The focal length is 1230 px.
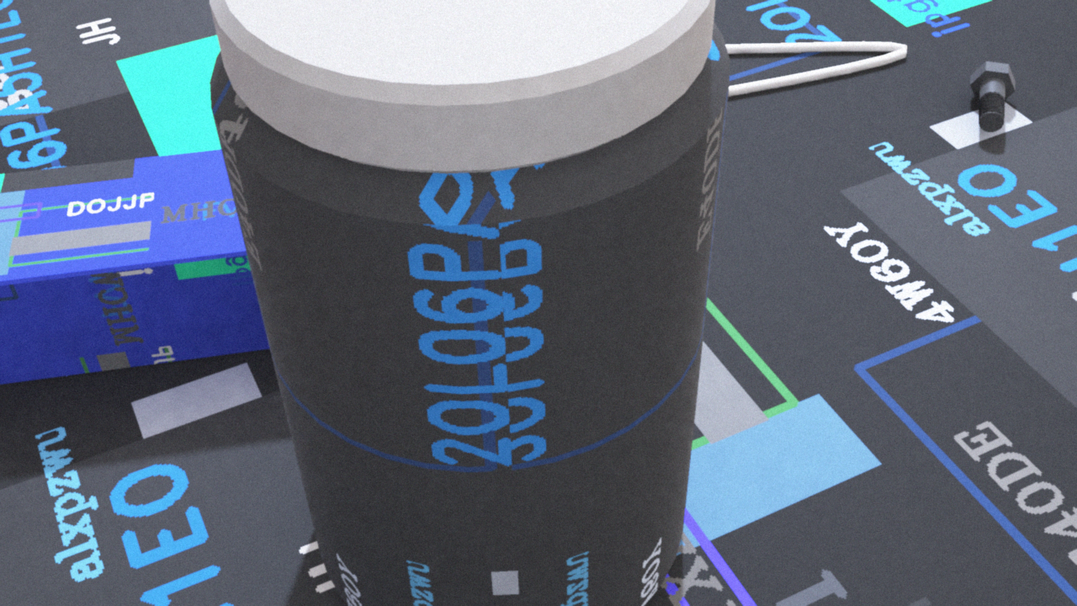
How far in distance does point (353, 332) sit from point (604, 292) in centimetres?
4.0

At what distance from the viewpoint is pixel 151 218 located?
1.051 ft

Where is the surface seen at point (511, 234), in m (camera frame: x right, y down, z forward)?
(-0.004, -0.010, 0.176)

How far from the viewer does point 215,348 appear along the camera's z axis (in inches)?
13.00

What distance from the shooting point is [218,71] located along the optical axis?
7.93 inches

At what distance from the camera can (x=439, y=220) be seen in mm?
175

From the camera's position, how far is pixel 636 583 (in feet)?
0.846

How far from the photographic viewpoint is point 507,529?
225mm

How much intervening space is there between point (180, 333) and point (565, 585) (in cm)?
13.8

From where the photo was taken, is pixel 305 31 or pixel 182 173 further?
pixel 182 173

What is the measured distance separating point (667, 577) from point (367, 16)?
0.510 feet

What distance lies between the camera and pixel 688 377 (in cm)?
23.1

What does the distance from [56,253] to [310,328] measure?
13.9 centimetres

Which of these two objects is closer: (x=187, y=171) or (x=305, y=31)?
(x=305, y=31)

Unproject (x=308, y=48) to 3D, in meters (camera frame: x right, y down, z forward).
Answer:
(-0.032, -0.036, 0.172)

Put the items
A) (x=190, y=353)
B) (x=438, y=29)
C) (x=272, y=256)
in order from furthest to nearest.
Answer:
(x=190, y=353) > (x=272, y=256) > (x=438, y=29)

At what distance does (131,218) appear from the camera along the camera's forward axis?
0.321 m

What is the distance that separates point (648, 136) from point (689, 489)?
13.6 centimetres

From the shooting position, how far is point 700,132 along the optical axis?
0.188 meters

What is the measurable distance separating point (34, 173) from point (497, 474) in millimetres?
190

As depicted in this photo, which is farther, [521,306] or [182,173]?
[182,173]

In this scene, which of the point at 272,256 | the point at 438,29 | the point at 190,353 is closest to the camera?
the point at 438,29

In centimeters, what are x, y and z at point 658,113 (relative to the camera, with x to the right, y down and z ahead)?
(1.8, -2.8, 18.1)
